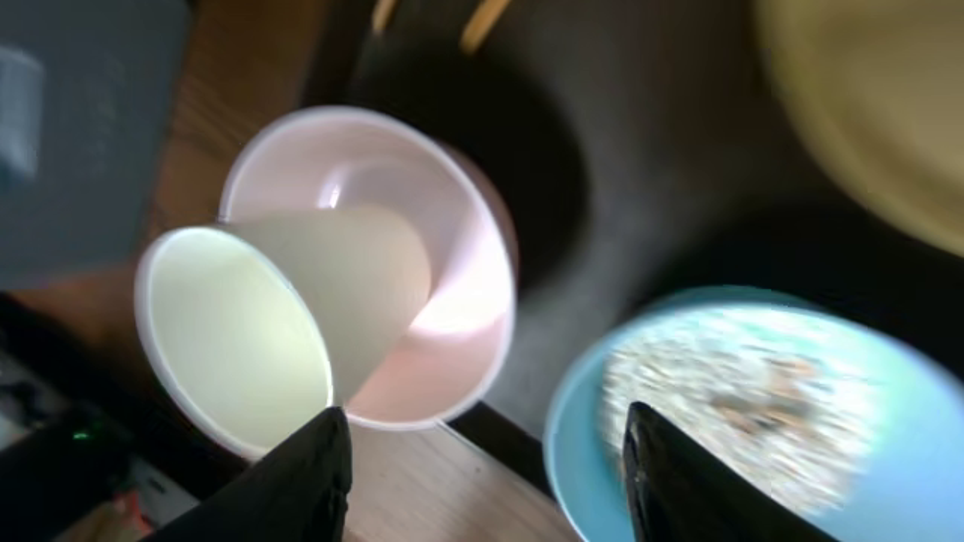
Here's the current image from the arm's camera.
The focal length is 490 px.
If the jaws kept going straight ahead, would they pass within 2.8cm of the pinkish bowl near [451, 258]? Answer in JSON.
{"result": true}

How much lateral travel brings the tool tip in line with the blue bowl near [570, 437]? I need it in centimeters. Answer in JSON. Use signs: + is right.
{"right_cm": 3.4}

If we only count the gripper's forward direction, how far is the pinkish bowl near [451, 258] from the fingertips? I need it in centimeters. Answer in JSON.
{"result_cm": 11.6}

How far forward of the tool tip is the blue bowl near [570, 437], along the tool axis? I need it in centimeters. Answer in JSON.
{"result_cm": 6.8}

